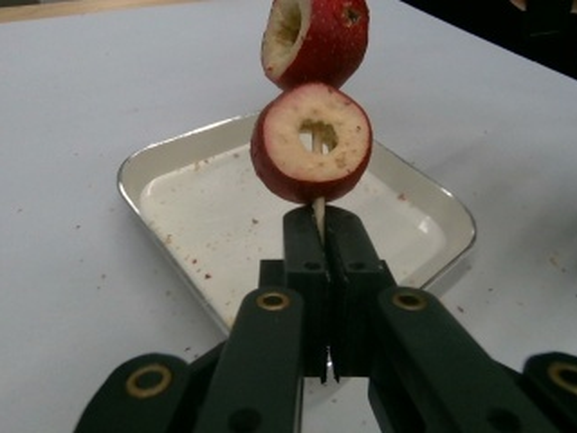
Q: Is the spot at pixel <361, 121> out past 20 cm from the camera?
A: No
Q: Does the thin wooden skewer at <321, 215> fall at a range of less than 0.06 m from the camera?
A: No
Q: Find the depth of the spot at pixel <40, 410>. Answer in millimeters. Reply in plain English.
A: Looking through the camera, the spot at pixel <40, 410> is about 134 mm away.
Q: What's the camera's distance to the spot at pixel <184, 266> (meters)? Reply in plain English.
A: Relative to the camera, the spot at pixel <184, 266> sits at a depth of 0.183 m.
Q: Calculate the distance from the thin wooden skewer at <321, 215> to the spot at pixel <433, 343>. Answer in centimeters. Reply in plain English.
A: Going straight from the thin wooden skewer at <321, 215> to the spot at pixel <433, 343> covers 4.6 cm.
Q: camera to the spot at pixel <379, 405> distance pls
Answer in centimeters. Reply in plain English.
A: The depth of the spot at pixel <379, 405> is 7.2 cm.
